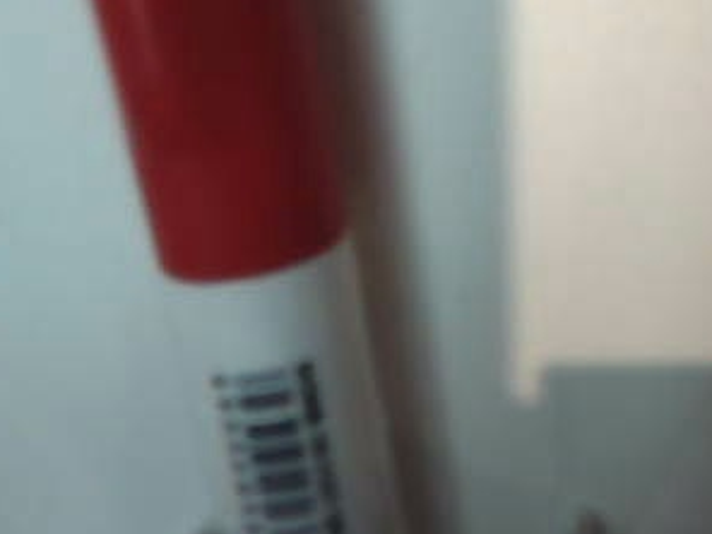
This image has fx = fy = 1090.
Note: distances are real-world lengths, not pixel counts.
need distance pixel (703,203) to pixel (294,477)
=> About 4 centimetres
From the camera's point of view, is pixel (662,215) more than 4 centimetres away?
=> Yep
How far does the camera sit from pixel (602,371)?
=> About 10 centimetres
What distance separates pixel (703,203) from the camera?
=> About 9 centimetres
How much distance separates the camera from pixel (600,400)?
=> About 10 centimetres
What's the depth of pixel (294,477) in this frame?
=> About 9 centimetres
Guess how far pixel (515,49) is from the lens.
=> About 9 centimetres
